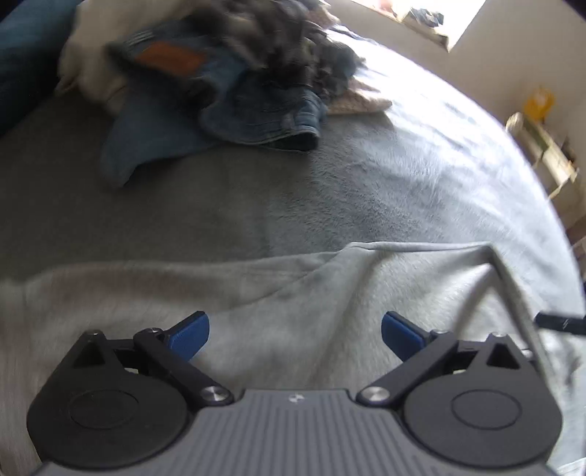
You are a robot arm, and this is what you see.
Question: Say the depth of the surface at 160,309. [cm]
Answer: 19.7 cm, roughly.

Question: Distance from camera: which is greater, the surface at 278,229 or the surface at 366,216?
Answer: The surface at 366,216, it's more distant.

Question: Is the surface at 145,80 nearer than 10 cm to the camera or not? True or false?
Answer: False

Question: Which is more close to camera, the surface at 235,217 or the surface at 407,180?
Answer: The surface at 235,217 is in front.

Question: Please determine how far apart the surface at 278,229 and the surface at 145,80 are. [cm]
Answer: About 23.0 cm.

Question: What's the distance to the surface at 352,211 from the camera position (cm)?
Answer: Close to 30.2 cm.

Question: What is the distance between the surface at 366,216 and the surface at 407,180, measured point to point (cm)?
Answer: It's about 12.0 cm.

Question: How far do you reckon the surface at 235,217 is from the surface at 352,211 (cm)?
Answer: Looks like 13.1 cm.

